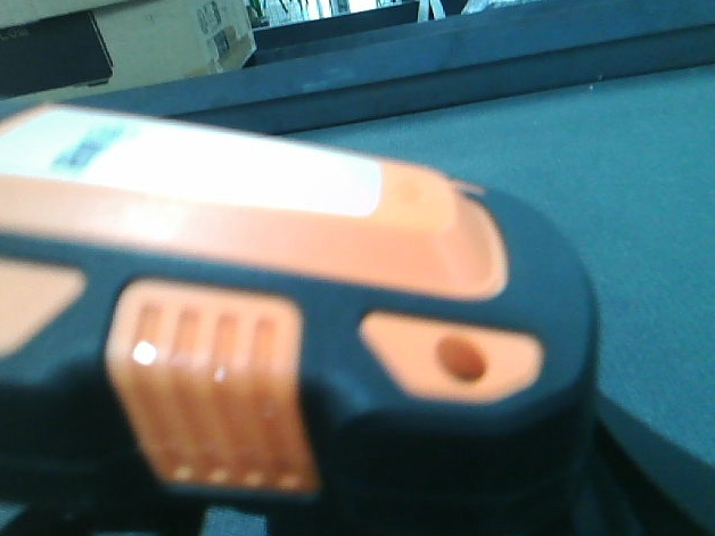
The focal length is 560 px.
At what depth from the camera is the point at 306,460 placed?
64mm

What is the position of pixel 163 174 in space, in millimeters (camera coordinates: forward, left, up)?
(73, 25, 12)

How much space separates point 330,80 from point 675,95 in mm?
351

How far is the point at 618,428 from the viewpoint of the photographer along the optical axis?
0.081 m

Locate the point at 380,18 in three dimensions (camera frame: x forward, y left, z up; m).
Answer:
(1.377, -0.058, 0.618)

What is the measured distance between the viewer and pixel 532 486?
0.211 feet

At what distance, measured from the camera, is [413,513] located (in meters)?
0.064

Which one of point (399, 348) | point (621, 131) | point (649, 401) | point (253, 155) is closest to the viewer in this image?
point (399, 348)

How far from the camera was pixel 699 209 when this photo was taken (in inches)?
14.67

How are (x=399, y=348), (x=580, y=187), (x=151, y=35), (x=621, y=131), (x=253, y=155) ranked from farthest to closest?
(x=151, y=35)
(x=621, y=131)
(x=580, y=187)
(x=253, y=155)
(x=399, y=348)

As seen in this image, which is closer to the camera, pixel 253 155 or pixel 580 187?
pixel 253 155

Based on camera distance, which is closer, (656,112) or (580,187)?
(580,187)

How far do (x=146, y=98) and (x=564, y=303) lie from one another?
2.227 ft

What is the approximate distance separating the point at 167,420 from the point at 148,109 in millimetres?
674

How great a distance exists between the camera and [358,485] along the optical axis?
2.47 inches

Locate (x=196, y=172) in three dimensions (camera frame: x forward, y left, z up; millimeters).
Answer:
(75, 21, 13)

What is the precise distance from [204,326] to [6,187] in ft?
0.101

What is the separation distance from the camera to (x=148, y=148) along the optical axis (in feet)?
0.257

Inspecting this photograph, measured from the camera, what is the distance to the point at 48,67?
2.219ft

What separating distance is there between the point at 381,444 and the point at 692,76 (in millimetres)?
651

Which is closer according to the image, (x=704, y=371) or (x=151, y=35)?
(x=704, y=371)

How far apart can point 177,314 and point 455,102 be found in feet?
2.021

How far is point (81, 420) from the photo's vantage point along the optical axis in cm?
5.9
